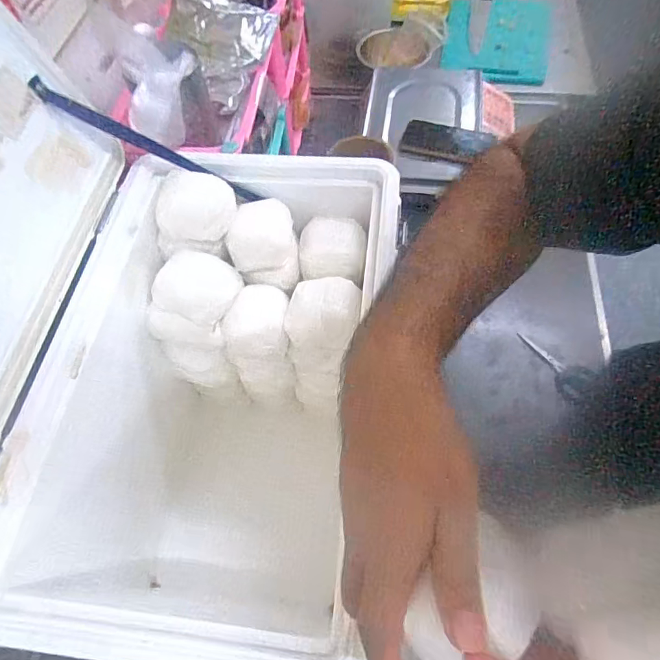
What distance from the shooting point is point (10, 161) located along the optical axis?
43.3 centimetres

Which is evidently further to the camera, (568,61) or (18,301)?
(568,61)

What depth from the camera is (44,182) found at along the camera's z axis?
46.0cm

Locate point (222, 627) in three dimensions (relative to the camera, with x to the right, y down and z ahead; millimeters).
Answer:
(-77, 214, 335)

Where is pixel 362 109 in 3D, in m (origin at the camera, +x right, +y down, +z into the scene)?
(0.081, -0.548, 1.161)

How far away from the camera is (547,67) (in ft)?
3.517

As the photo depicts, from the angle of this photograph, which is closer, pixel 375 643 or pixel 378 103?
pixel 375 643

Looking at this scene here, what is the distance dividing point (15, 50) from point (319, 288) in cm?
36.8

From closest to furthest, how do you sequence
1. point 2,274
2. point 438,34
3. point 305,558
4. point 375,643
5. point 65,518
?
point 375,643
point 2,274
point 65,518
point 305,558
point 438,34

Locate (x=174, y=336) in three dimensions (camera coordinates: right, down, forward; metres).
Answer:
(-0.183, 0.007, 0.548)

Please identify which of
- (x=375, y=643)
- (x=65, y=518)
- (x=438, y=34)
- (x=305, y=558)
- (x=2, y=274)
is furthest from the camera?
(x=438, y=34)

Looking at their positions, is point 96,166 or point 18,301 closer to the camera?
point 18,301

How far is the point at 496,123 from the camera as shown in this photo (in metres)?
0.983

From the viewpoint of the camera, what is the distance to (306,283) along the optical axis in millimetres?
530

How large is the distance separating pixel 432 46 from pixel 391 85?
11.5 cm

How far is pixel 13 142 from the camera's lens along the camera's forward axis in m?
0.436

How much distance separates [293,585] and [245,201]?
49.0 cm

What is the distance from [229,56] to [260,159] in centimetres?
24.6

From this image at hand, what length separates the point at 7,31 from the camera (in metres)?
0.441

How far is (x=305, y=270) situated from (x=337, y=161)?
0.423 ft

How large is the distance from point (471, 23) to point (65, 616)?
50.22 inches

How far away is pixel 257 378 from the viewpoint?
0.607 metres

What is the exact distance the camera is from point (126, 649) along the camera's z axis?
12.42 inches
